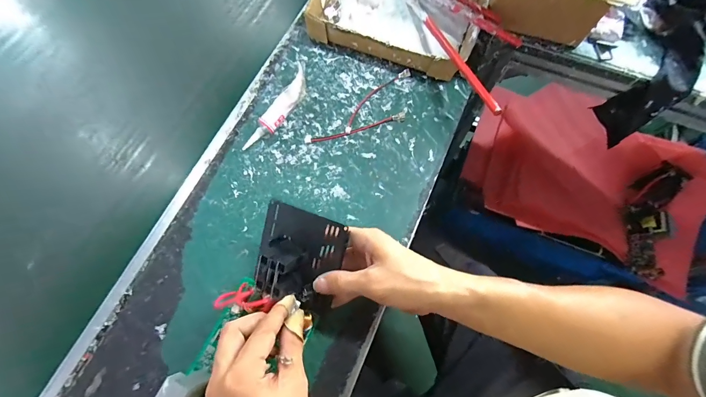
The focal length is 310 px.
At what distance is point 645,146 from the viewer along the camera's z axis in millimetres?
825

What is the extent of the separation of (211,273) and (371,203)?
0.661 ft

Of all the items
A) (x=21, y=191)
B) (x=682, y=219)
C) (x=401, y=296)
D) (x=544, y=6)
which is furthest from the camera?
(x=21, y=191)

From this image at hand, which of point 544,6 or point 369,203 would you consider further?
point 544,6

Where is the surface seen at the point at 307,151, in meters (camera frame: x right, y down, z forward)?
(-0.060, -0.061, 0.407)

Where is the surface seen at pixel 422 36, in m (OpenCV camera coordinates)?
(0.104, -0.243, 0.472)

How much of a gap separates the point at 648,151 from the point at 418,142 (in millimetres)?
803

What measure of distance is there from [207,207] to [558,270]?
90.5 cm

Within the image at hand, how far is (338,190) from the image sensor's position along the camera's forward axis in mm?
390

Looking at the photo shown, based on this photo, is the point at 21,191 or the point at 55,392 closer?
the point at 55,392

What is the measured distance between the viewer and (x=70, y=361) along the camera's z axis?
0.33 m

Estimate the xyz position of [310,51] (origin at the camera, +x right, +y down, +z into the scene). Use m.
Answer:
(-0.063, -0.219, 0.467)

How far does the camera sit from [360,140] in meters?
0.41

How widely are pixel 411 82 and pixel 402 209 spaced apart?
0.19m

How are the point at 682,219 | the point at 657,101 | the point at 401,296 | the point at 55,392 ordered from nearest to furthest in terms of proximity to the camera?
the point at 401,296 → the point at 55,392 → the point at 657,101 → the point at 682,219

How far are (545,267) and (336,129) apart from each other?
0.77m

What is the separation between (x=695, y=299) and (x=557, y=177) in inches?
21.24

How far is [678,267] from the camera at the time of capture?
764mm

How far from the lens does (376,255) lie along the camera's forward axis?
0.29m

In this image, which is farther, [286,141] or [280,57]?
[280,57]

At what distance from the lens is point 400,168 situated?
0.40 metres

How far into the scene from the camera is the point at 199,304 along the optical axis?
13.60 inches

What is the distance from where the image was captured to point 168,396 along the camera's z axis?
0.895ft
